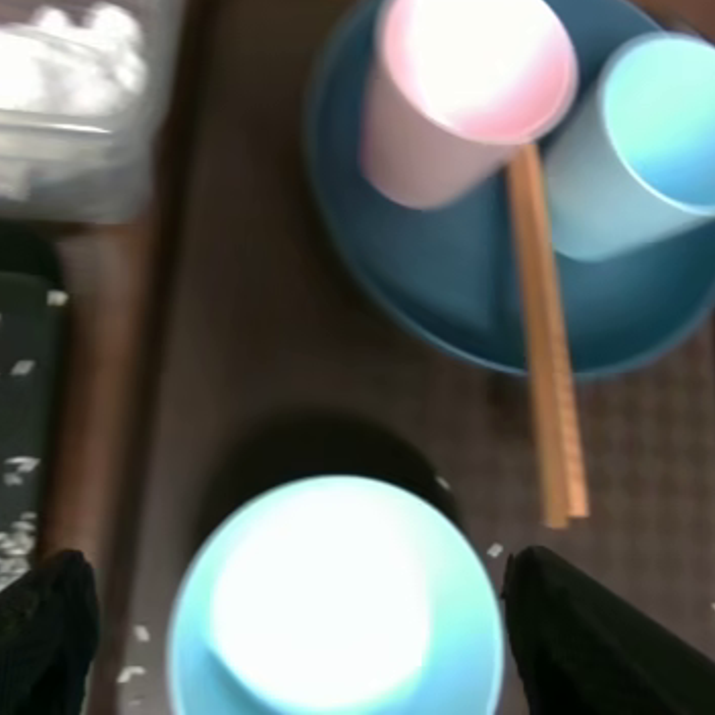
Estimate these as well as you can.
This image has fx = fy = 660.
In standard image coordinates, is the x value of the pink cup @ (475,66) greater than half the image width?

yes

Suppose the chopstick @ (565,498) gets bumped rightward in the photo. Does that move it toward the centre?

no

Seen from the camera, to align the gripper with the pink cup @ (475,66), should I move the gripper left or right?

right

